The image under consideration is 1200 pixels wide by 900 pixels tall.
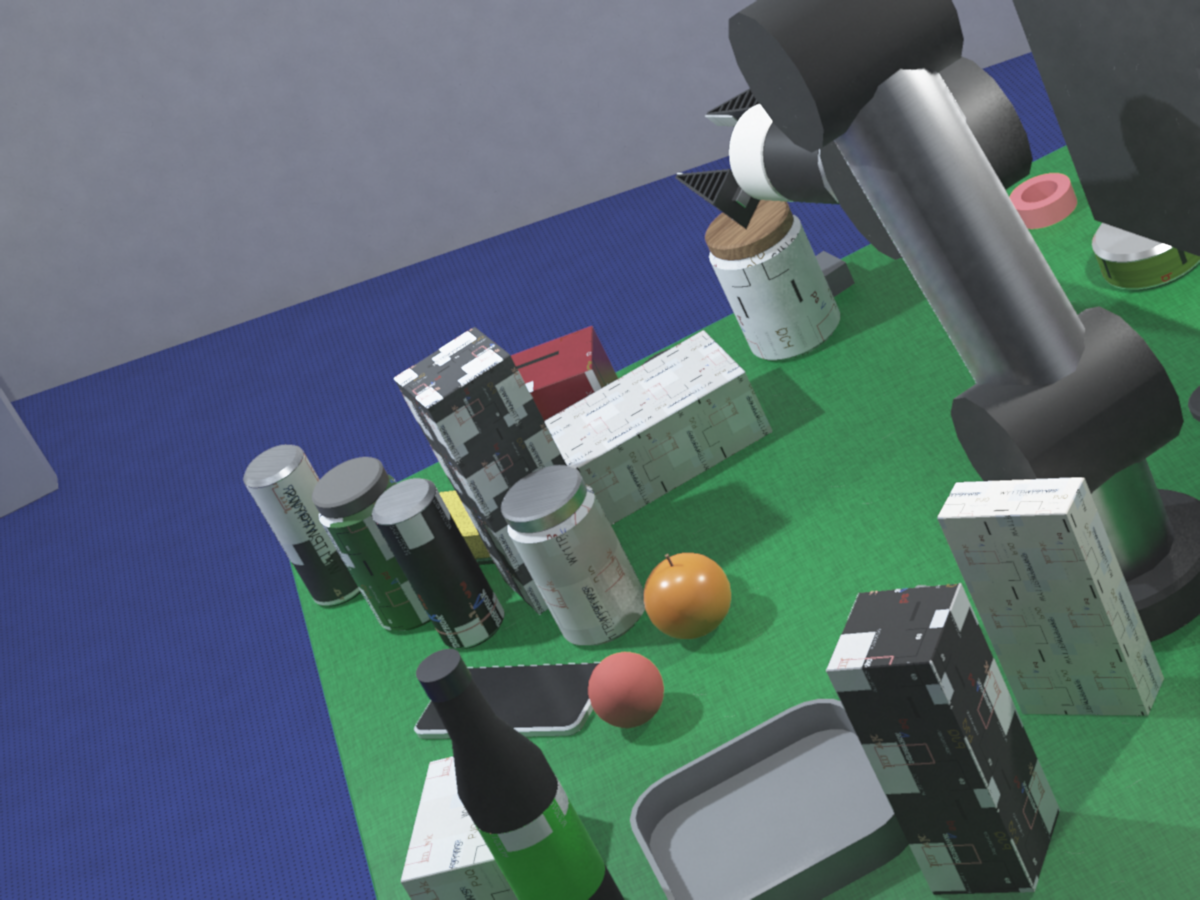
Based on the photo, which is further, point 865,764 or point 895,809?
point 865,764

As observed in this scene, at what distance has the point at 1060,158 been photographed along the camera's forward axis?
2.38m

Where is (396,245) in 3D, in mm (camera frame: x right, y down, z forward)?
(-361, -363, 4931)

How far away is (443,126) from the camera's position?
479.1cm

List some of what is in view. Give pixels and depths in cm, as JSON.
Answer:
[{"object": "tray", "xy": [770, 813], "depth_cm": 182.9}, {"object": "can", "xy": [299, 522], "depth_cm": 222.2}]

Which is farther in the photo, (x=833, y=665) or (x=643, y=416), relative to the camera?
(x=643, y=416)

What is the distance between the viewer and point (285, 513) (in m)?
2.22

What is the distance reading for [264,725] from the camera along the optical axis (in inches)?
154.77

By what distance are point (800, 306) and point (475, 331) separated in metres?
0.30

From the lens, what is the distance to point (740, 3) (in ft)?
15.17

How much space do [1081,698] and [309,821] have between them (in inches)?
81.52

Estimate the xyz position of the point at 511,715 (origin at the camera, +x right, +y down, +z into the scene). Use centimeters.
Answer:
(-6.5, 19.4, 203.0)

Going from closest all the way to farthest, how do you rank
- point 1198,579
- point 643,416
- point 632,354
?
1. point 1198,579
2. point 643,416
3. point 632,354

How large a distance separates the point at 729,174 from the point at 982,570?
0.46 m

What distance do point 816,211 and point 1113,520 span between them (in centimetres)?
273.2

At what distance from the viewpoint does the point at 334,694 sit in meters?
2.17

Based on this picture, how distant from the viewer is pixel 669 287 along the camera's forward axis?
14.724 feet

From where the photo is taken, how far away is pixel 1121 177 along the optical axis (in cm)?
204.3
